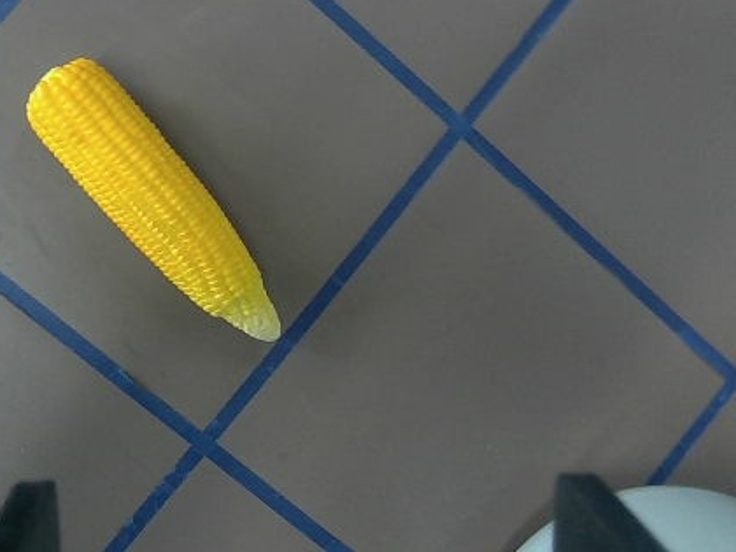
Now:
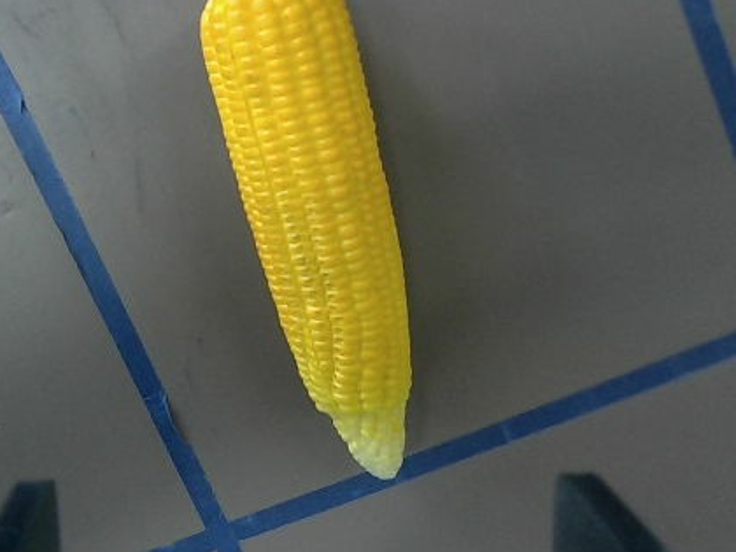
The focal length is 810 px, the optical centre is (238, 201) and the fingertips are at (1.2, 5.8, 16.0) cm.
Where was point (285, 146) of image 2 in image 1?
[111, 162]
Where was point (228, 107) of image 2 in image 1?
[68, 159]
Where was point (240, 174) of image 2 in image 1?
[95, 195]
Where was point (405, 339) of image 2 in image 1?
[239, 244]
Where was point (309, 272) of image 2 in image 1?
[161, 229]
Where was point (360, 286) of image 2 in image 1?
[194, 223]
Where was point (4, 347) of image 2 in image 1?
[1, 391]
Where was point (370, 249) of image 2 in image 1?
[189, 199]
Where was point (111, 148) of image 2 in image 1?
[10, 226]
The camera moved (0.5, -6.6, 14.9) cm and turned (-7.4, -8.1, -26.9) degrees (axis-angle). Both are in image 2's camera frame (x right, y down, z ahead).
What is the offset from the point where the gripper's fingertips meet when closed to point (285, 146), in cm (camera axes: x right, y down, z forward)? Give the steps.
In image 1: (111, 162)
Lens distortion: small
Corrected for the turn = (111, 162) rotated by (7.4, 8.1, 26.9) degrees = (277, 33)
Disparity in y = 33 − 146 = -113 px
Pixels from centre = 33 − 201 = -168 px
Depth = (focal length × move down − pixels from centre × move ahead) ÷ disparity = (810 × (-6.6) − (-168) × 14.9) ÷ (-113) = (-5346 − (-2503.2)) ÷ (-113) = -2842.8 ÷ (-113) = 25.2 cm
Right of the camera = (x − centre x) × depth ÷ focal length = (285 − 238) × 25.2 ÷ 810 = 1.5 cm
Down from the camera = (y − centre y) × depth ÷ focal length = (146 − 201) × 25.2 ÷ 810 = -1.7 cm
From the fingertips = (right, down, depth) − fingertips = (1.5, -1.7, 25.2) − (1.2, 5.8, 16.0) = (0.3, -7.5, 9.2) cm
Between the fingers? no
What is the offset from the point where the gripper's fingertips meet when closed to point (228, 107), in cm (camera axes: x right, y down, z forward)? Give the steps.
In image 1: (68, 159)
Lens distortion: small
Corrected for the turn = (68, 159) rotated by (7.4, 8.1, 26.9) degrees = (240, 11)
Disparity in y = 11 − 107 = -96 px
Pixels from centre = 11 − 201 = -190 px
Depth = (focal length × move down − pixels from centre × move ahead) ÷ disparity = (810 × (-6.6) − (-190) × 14.9) ÷ (-96) = (-5346 − (-2831)) ÷ (-96) = -2515 ÷ (-96) = 26.2 cm
Right of the camera = (x − centre x) × depth ÷ focal length = (228 − 238) × 26.2 ÷ 810 = -0.3 cm
Down from the camera = (y − centre y) × depth ÷ focal length = (107 − 201) × 26.2 ÷ 810 = -3.0 cm
From the fingertips = (right, down, depth) − fingertips = (-0.3, -3.0, 26.2) − (1.2, 5.8, 16.0) = (-1.5, -8.8, 10.2) cm
Between the fingers? no
